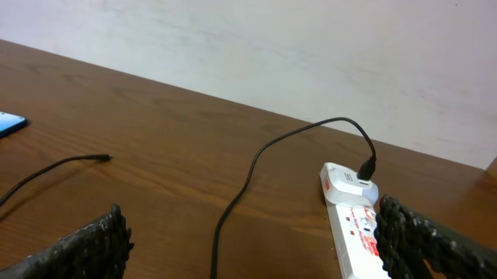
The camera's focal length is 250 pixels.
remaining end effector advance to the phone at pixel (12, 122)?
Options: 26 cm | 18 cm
26 cm
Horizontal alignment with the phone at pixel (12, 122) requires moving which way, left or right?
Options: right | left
left
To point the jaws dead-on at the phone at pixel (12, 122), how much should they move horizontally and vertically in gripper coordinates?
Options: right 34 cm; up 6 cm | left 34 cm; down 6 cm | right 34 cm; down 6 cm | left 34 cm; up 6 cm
left 34 cm; down 6 cm
